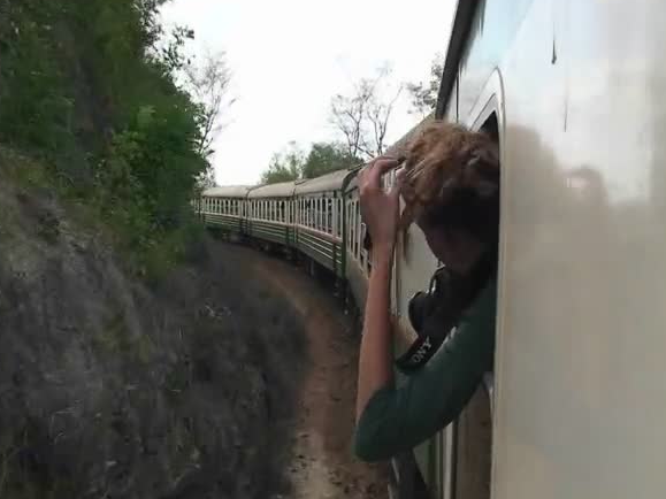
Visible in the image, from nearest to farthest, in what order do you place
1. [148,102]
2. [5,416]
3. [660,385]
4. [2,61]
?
1. [660,385]
2. [5,416]
3. [2,61]
4. [148,102]

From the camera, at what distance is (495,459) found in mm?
1618

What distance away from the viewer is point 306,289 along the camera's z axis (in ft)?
56.0

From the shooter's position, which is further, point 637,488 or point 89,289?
point 89,289

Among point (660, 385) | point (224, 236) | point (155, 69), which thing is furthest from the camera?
point (224, 236)

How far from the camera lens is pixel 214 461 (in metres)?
6.02

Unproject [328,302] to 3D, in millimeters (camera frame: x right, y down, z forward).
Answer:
(-101, 1170, 15402)

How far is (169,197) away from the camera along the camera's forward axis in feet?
33.4

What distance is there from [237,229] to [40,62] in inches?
781

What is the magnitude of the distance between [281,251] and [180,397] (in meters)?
17.0

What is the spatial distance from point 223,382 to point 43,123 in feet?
11.1

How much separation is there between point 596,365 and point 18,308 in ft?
14.4

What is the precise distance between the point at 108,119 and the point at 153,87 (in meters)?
1.96

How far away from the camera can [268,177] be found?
59.3 metres

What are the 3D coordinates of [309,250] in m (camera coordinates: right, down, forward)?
(-0.55, 0.01, 16.81)

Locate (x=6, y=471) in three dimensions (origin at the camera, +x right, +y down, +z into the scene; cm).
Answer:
(-179, 122, 386)

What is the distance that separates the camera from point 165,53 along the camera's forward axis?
13462 mm

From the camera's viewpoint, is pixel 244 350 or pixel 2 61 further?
pixel 244 350

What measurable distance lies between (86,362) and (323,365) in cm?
627

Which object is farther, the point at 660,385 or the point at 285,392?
the point at 285,392

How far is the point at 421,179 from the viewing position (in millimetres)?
1646

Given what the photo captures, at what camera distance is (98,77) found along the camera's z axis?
1140cm

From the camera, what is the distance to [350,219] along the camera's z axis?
11171 mm
